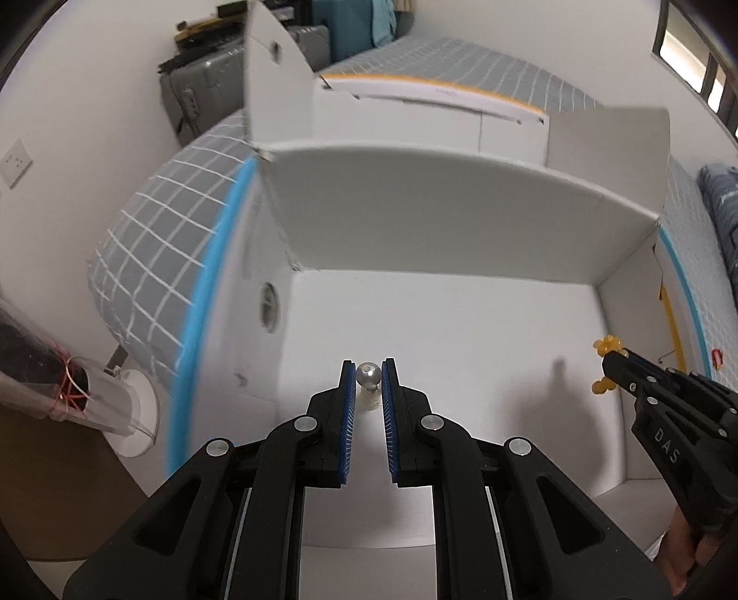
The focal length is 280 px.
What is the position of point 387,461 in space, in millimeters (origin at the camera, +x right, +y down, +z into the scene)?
(14, 107, 170)

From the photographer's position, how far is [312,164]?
0.472 feet

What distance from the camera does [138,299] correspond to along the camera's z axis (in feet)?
0.729

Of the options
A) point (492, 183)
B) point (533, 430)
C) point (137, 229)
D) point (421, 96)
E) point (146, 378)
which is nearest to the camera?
point (492, 183)

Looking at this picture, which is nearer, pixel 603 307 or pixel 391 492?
pixel 391 492

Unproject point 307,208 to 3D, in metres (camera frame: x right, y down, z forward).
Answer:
(-0.039, -0.061, 0.174)

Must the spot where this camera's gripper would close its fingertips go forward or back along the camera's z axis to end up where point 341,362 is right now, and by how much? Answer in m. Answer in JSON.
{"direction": "forward", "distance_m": 0.072}

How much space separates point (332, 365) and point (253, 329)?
0.238 feet

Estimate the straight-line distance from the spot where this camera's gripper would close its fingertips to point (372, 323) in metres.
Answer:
0.089

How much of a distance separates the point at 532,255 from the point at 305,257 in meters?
0.190

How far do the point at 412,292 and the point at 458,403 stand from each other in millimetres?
96

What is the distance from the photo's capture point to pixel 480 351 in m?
0.208

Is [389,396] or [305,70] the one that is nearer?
[389,396]

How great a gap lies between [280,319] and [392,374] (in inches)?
4.73

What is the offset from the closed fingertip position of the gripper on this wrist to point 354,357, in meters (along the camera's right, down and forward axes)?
(-0.009, 0.005, 0.074)

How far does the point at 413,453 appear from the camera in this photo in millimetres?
67

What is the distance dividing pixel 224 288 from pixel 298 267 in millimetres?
126

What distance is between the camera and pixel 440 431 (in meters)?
0.070

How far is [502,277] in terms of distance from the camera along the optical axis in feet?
0.789

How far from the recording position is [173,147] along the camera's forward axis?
57.9 cm

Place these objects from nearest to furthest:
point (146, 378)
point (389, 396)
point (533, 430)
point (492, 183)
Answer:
1. point (389, 396)
2. point (492, 183)
3. point (533, 430)
4. point (146, 378)

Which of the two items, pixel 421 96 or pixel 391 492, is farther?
pixel 421 96

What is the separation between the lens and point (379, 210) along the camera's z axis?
0.582ft

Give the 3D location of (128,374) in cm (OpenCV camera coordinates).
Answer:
(-79.7, 23.7, 67.4)

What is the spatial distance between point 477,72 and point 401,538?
3.359 ft

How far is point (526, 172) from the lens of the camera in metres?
0.141

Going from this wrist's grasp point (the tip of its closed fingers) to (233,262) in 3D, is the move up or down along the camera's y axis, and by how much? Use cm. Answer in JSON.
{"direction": "up", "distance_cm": 5.3}
